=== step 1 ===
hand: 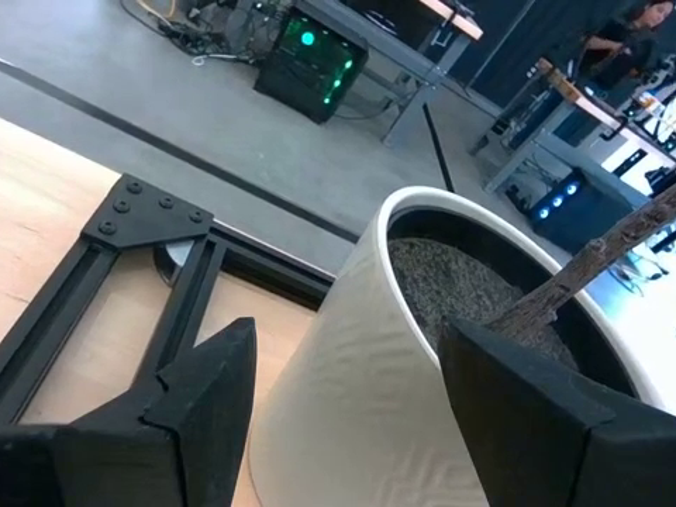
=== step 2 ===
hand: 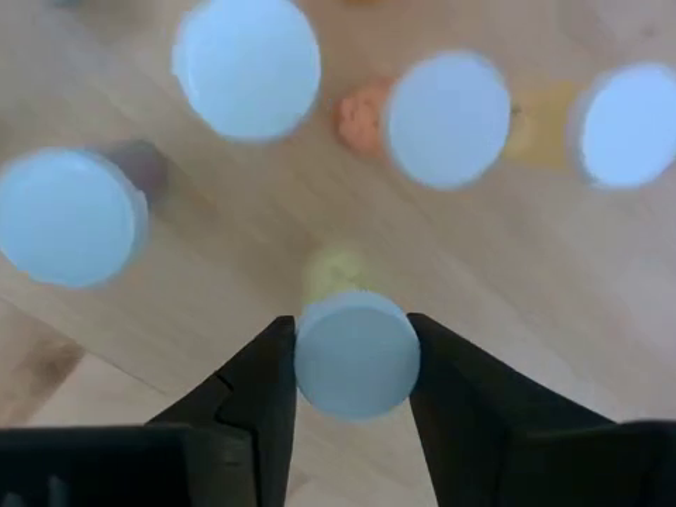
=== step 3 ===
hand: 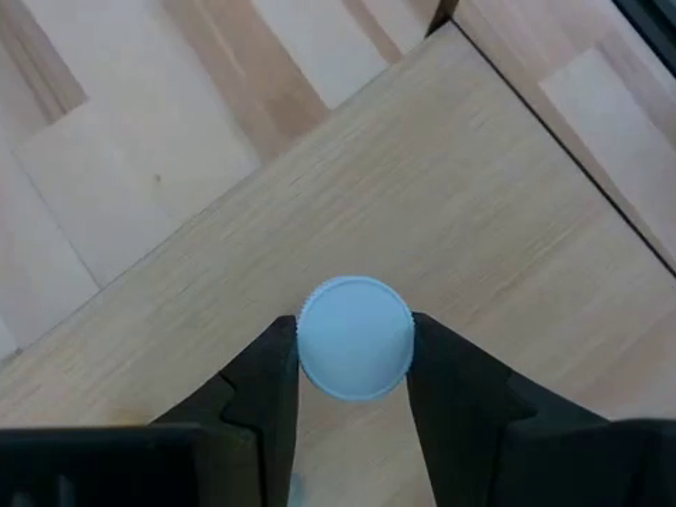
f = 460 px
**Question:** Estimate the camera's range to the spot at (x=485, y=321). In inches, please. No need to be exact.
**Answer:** 6

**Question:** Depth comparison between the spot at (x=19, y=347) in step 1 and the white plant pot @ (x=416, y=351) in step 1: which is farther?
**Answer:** spot at (x=19, y=347) in step 1

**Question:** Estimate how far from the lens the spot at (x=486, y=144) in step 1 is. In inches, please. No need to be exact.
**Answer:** 160

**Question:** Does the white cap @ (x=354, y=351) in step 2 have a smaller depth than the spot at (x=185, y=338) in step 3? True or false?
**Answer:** True

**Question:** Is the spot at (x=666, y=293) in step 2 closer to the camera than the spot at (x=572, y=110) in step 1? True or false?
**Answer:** True

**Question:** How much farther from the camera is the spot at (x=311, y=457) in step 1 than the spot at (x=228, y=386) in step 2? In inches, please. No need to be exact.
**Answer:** 4

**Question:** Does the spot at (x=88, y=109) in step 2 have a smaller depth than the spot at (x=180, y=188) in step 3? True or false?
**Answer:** True

